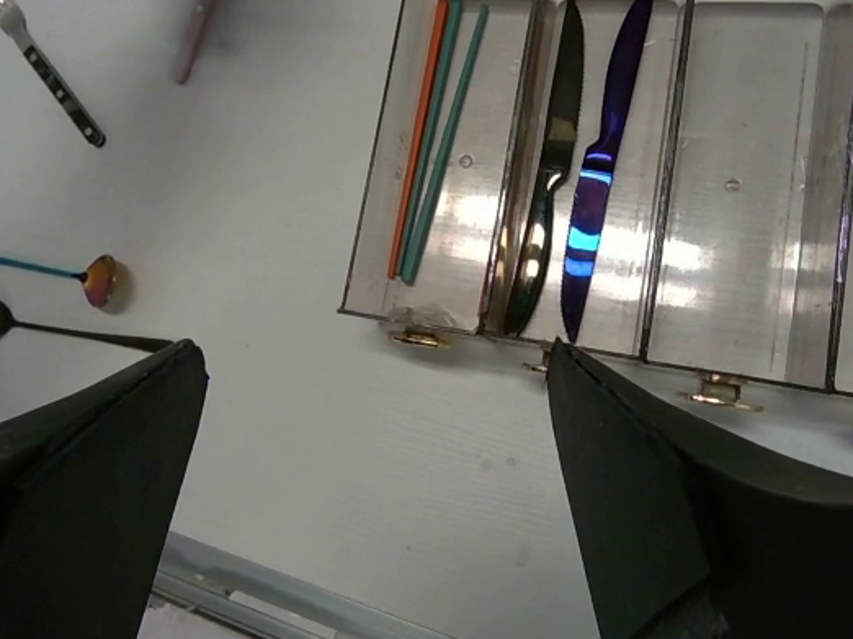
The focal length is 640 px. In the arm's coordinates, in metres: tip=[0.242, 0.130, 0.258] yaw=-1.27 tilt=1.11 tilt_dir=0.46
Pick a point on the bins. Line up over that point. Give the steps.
Bins: pixel (762, 79)
Where the gripper would land: (517, 392)
Gap right in the picture ≈ 0.148 m
Gap up in the picture ≈ 0.176 m
Picture right, in the arm's axes = (cos(yaw), sin(yaw)) = (cos(-1.27), sin(-1.27)) = (0.296, -0.955)
Picture up, in the arm's axes = (-sin(yaw), cos(yaw)) = (0.955, 0.296)
Move = gap right × picture right + gap up × picture up = 0.148 × (0.296, -0.955) + 0.176 × (0.955, 0.296) = (0.212, -0.089) m
Goal = tip + move = (0.242, 0.130) + (0.212, -0.089) = (0.454, 0.041) m
Length of the move = √(0.212² + (-0.089)²) = 0.230 m
Lined up before the move (within 0.02 m)? 0.230 ≥ 0.02, so no
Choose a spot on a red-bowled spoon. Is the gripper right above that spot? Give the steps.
Red-bowled spoon: pixel (100, 277)
Where the gripper would land: (517, 392)
Gap right in the picture ≈ -0.293 m
Gap up in the picture ≈ 0.082 m
Picture right, in the arm's axes = (cos(yaw), sin(yaw)) = (cos(-1.27), sin(-1.27)) = (0.296, -0.955)
Picture up, in the arm's axes = (-sin(yaw), cos(yaw)) = (0.955, 0.296)
Move = gap right × picture right + gap up × picture up = -0.293 × (0.296, -0.955) + 0.082 × (0.955, 0.296) = (-0.008, 0.304) m
Goal = tip + move = (0.242, 0.130) + (-0.008, 0.304) = (0.234, 0.434) m
Length of the move = √((-0.008)² + 0.304²) = 0.304 m
Lined up (within 0.02 m)? 0.304 ≥ 0.02, so no
